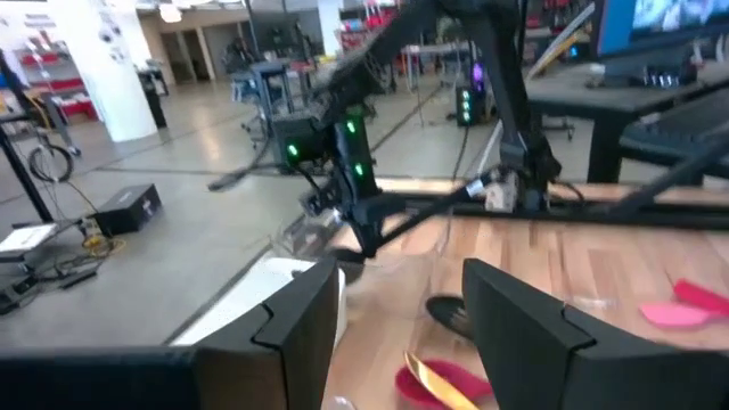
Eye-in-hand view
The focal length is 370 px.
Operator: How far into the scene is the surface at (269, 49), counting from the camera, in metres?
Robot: Depth: 4.223 metres.
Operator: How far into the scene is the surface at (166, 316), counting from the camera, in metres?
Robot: Depth: 1.948 metres.
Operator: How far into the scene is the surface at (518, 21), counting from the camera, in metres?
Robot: Depth: 0.538 metres.
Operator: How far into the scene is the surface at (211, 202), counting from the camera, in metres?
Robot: Depth: 3.262 metres.
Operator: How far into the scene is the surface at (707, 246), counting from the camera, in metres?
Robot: Depth: 0.560 metres.
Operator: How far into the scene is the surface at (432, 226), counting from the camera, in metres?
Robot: Depth: 0.722 metres.
